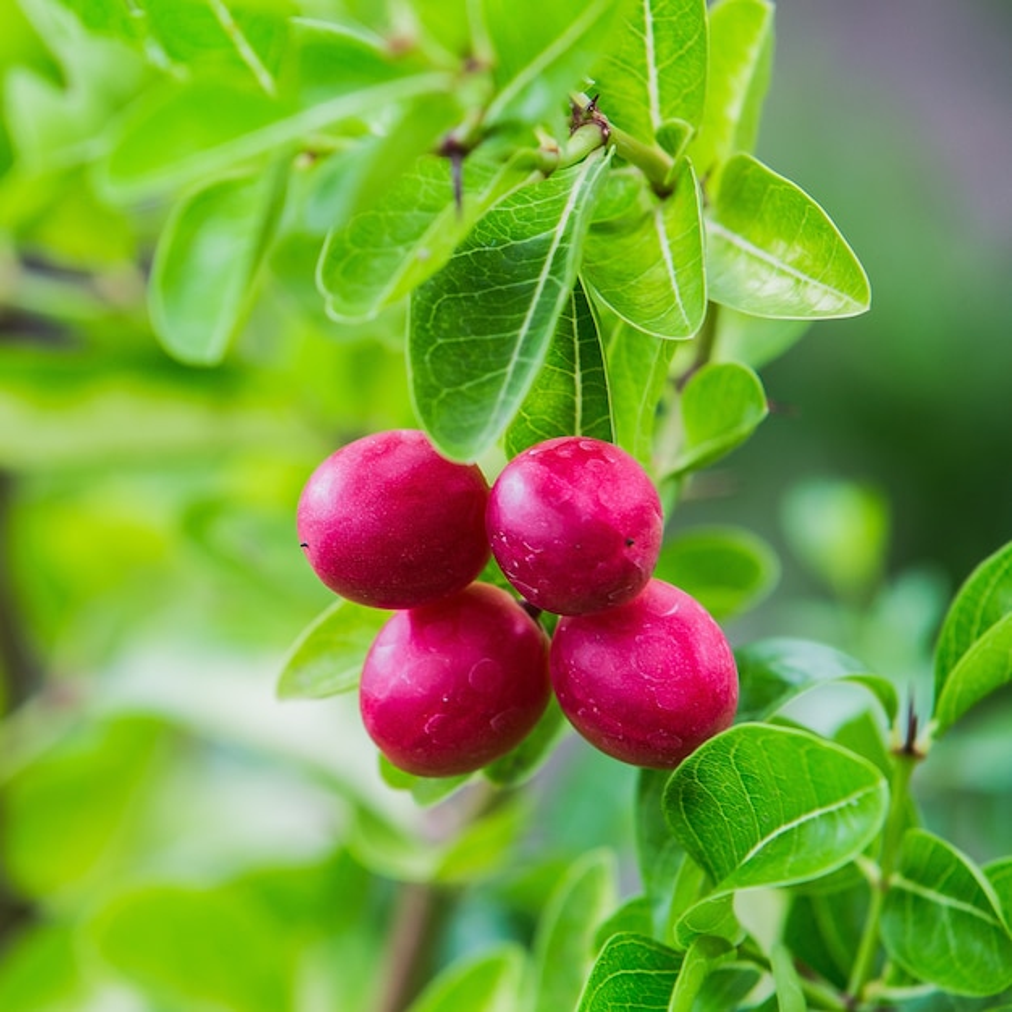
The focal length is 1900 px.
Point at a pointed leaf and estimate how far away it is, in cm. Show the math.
Pixel: (497, 311)
Opposite edges: (435, 440), (597, 152)
Span in pixels = √((597 − 435)² + (440 − 152)²) = 330 px
Actual span ≈ 3.3 cm
Depth = focal length × actual span / span in pixels = 1900 × 3.3 / 330 = 19.0 cm
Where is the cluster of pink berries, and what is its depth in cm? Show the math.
Pixel: (495, 637)
Opposite edges: (301, 498), (734, 708)
Span in pixels = √((734 − 301)² + (708 − 498)²) = 481 px
Actual span ≈ 5.0 cm
Depth = focal length × actual span / span in pixels = 1900 × 5.0 / 481 = 19.8 cm
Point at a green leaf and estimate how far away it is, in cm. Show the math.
Pixel: (253, 115)
Opposite edges: (104, 167), (440, 73)
Span in pixels = √((440 − 104)² + (167 − 73)²) = 349 px
Actual span ≈ 3.4 cm
Depth = focal length × actual span / span in pixels = 1900 × 3.4 / 349 = 18.5 cm
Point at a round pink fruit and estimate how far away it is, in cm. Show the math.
Pixel: (393, 521)
Opposite edges: (298, 511), (484, 531)
Span in pixels = √((484 − 298)² + (531 − 511)²) = 187 px
Actual span ≈ 1.9 cm
Depth = focal length × actual span / span in pixels = 1900 × 1.9 / 187 = 19.3 cm
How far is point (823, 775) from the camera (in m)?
0.196
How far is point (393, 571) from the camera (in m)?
0.196
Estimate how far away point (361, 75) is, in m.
0.185
